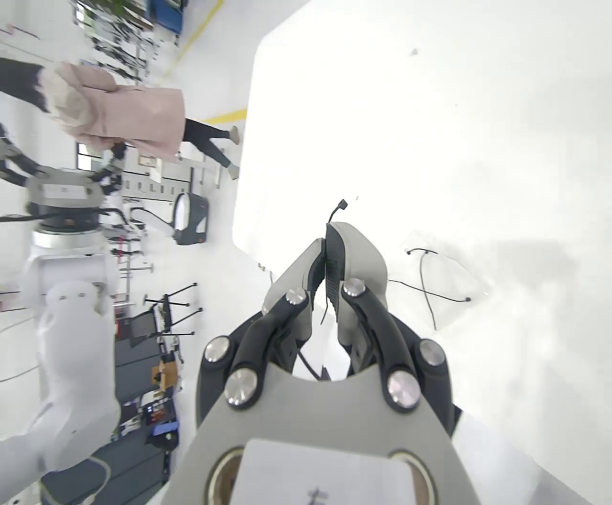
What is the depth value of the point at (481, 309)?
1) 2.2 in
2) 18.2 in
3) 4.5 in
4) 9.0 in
4
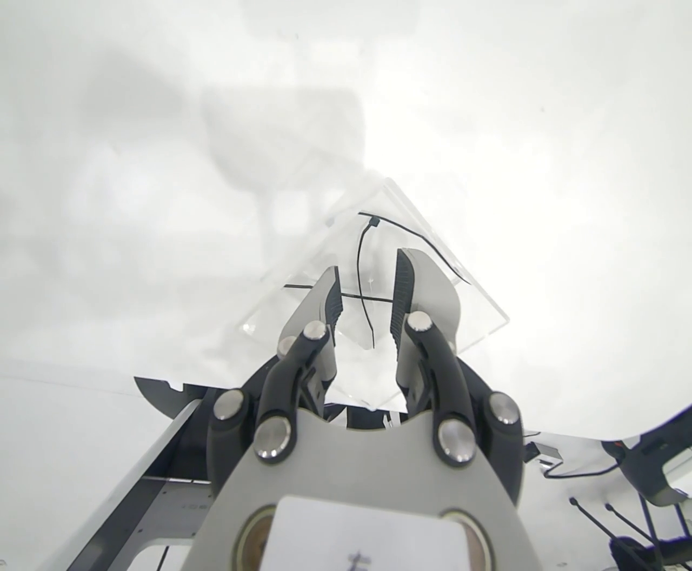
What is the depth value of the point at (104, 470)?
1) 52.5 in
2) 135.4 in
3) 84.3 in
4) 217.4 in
1
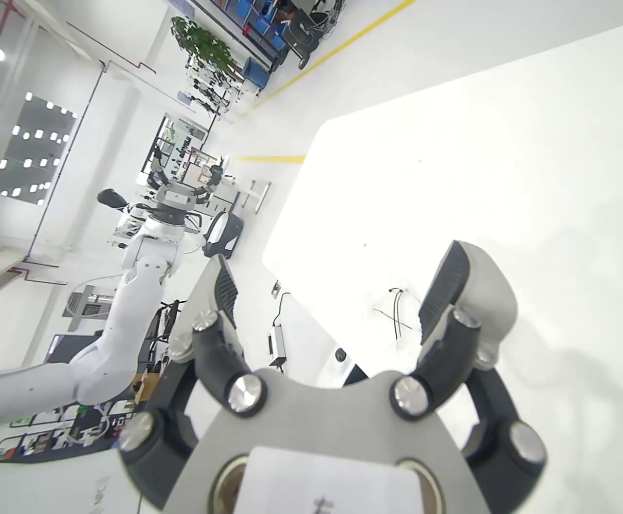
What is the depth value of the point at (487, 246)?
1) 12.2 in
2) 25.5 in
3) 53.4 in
1
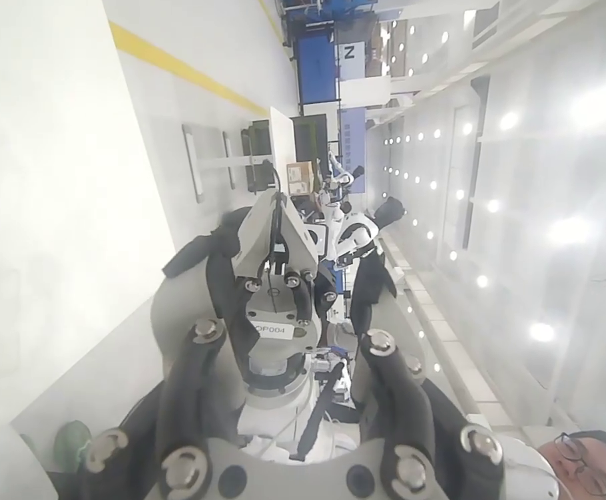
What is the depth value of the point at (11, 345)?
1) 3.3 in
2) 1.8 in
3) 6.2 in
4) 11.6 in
4
